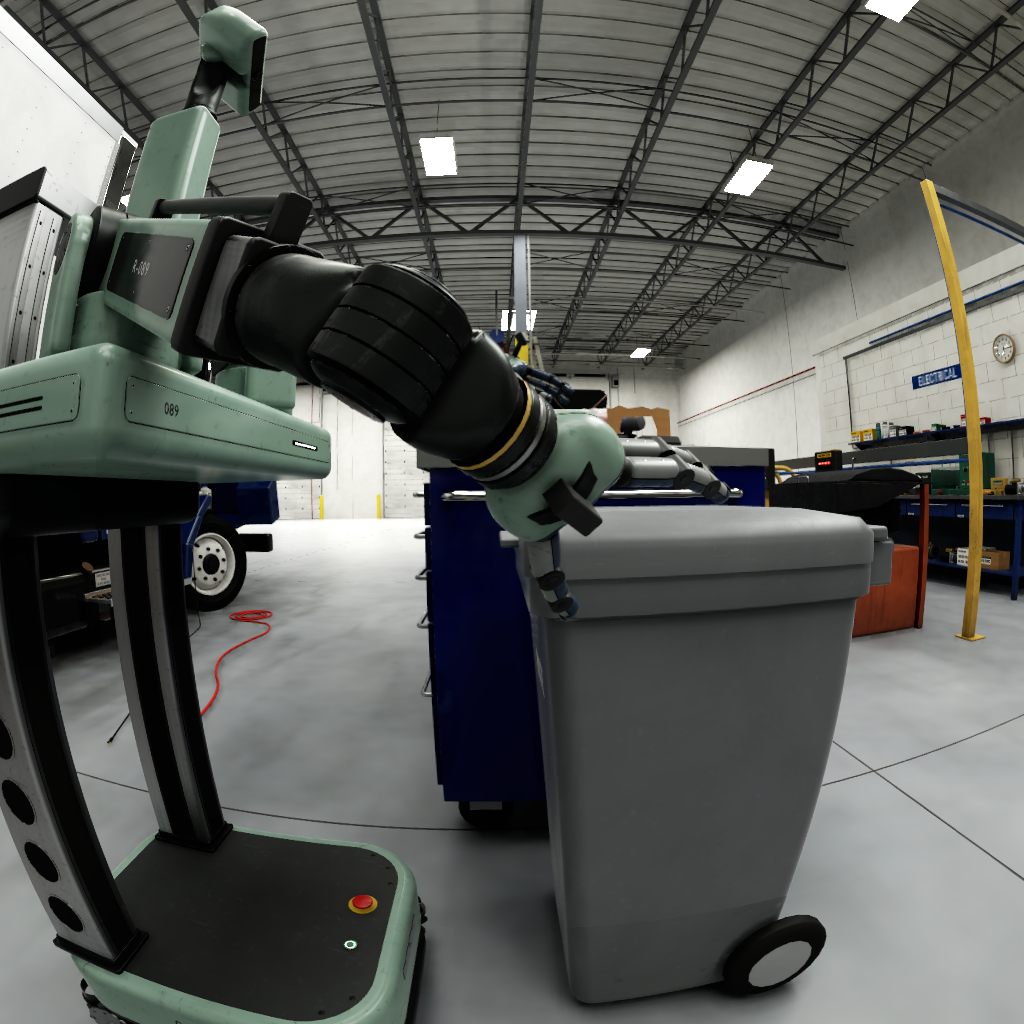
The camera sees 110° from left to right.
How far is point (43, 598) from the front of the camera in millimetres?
2088

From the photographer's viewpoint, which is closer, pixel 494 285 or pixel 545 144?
pixel 545 144

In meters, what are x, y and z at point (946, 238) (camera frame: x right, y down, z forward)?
(2.839, -1.787, 2.316)

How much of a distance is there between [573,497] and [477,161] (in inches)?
482.66

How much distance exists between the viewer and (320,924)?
1.992 ft

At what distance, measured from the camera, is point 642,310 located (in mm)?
17540

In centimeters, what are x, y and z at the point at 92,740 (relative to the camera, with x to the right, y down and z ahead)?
(-164.0, 89.3, 148.5)

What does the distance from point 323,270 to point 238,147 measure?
1208.5 cm

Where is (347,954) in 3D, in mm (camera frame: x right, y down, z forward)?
(-236, 635, 550)

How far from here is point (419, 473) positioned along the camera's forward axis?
1026.52 inches

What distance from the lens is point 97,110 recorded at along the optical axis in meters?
1.784

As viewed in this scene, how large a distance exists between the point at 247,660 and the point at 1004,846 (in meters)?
3.437

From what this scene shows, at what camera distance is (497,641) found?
116.8 centimetres

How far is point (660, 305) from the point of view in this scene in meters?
18.836

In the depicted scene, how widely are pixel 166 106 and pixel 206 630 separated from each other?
31.768ft

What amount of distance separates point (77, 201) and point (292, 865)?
3.613 ft

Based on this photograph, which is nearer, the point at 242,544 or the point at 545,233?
the point at 242,544

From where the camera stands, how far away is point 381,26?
5.511m

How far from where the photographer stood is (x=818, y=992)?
22.39 inches

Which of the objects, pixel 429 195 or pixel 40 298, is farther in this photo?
pixel 429 195

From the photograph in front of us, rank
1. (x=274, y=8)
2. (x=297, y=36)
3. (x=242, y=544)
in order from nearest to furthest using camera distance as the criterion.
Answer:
(x=242, y=544), (x=274, y=8), (x=297, y=36)

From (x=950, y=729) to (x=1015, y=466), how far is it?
4032mm

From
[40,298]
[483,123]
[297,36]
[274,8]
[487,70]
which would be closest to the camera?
[40,298]
